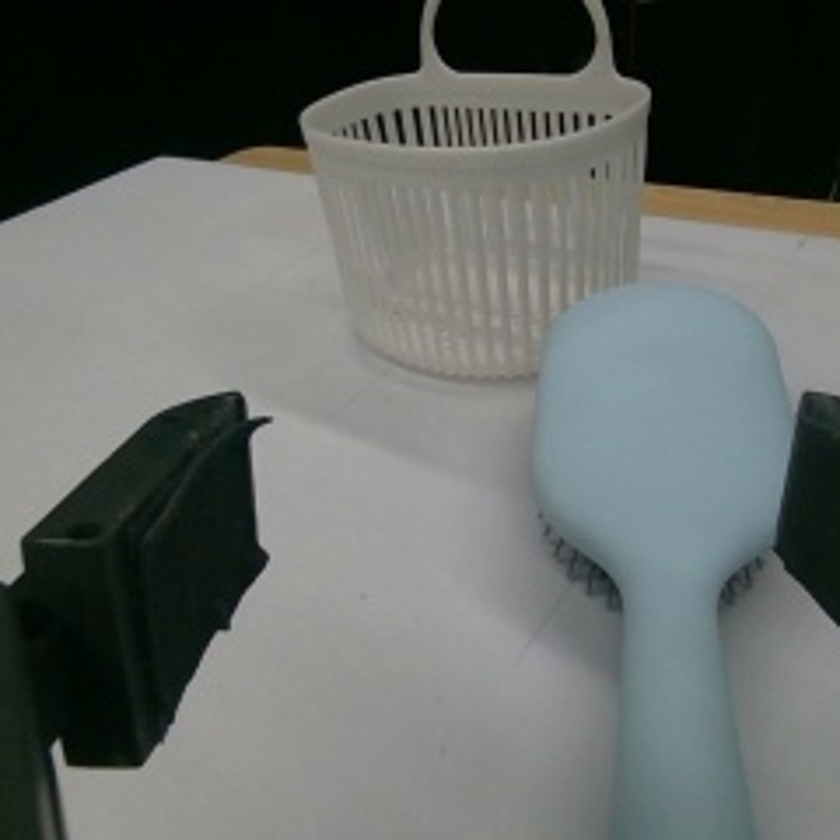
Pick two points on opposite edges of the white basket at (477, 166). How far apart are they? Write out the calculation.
Actual size ≈ 11.8 cm
Edge pixels: (320, 189), (638, 189)
Apparent size = 638 - 320 = 318 px
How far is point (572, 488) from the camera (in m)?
0.196
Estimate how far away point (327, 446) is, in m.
0.278
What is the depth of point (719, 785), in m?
0.136
